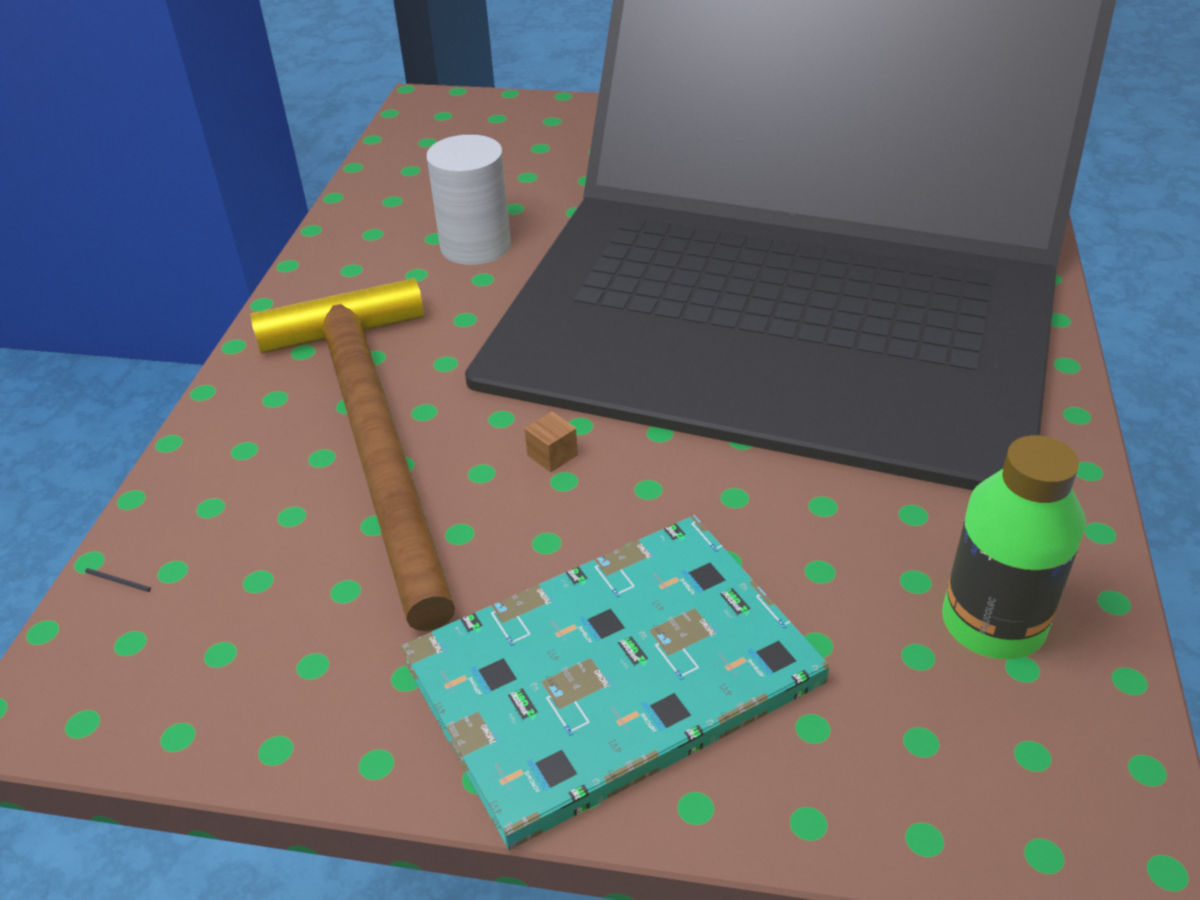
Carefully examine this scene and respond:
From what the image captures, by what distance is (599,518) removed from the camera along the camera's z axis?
64.4 centimetres

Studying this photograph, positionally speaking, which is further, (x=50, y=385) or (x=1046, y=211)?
(x=50, y=385)

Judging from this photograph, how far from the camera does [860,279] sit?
30.90 inches

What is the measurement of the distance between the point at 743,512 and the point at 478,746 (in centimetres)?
20.7

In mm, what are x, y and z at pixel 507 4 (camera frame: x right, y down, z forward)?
(-238, -1148, 2981)

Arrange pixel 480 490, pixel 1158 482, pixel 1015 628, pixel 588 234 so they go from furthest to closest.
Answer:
pixel 1158 482, pixel 588 234, pixel 480 490, pixel 1015 628

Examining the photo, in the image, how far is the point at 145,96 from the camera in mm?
1564

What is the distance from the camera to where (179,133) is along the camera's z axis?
1.594m

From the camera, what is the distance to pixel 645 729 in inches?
20.65

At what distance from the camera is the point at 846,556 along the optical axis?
616 millimetres

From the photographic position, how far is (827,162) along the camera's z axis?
0.826 m

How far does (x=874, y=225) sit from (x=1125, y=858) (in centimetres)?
47.3

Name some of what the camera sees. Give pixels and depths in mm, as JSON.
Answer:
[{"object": "book", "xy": [608, 676], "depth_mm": 547}, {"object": "bottle", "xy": [1016, 551], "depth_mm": 514}]

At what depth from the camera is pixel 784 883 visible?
0.482 metres

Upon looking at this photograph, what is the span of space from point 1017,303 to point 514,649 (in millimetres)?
420

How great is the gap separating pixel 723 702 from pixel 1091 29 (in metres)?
0.532

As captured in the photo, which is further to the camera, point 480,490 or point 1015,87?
point 1015,87

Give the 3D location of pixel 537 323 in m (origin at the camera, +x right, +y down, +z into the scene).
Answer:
(-0.041, -0.083, 0.762)
